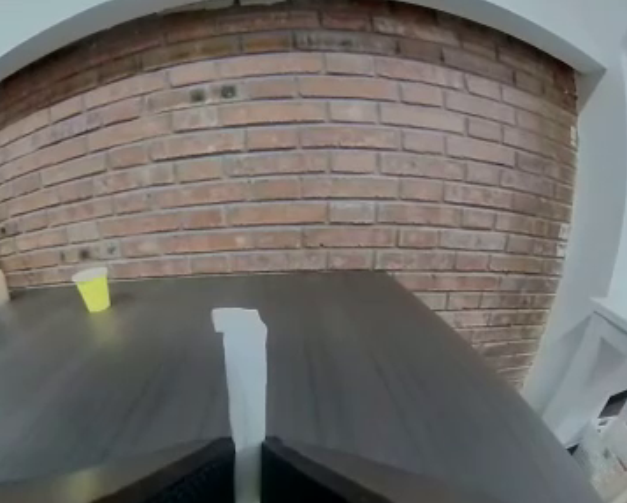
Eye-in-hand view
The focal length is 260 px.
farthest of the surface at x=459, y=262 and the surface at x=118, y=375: the surface at x=459, y=262
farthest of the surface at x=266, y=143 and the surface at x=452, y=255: the surface at x=452, y=255
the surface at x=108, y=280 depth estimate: 59.7 centimetres
